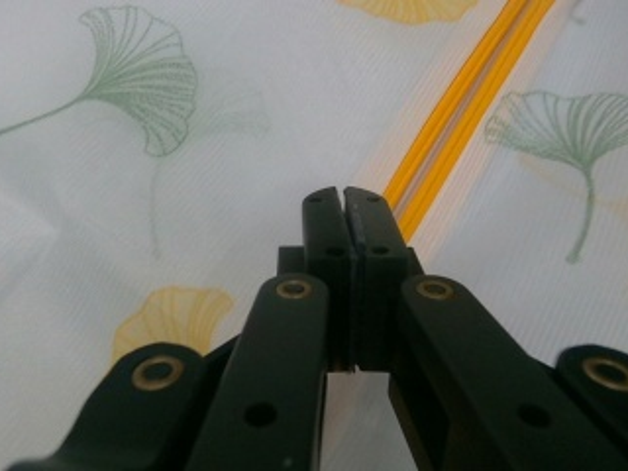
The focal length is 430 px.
extra depth of pixel (275, 55) over pixel (383, 446): 3.3 cm.
extra depth of pixel (2, 344) over pixel (369, 285): 2.5 cm.
pixel (371, 40) depth from viewpoint: 13.5 cm.
pixel (50, 132) depth estimate: 12.0 cm.
d(pixel (50, 132), pixel (517, 118)): 13.7 cm.
pixel (517, 118) camera depth: 12.9 cm.
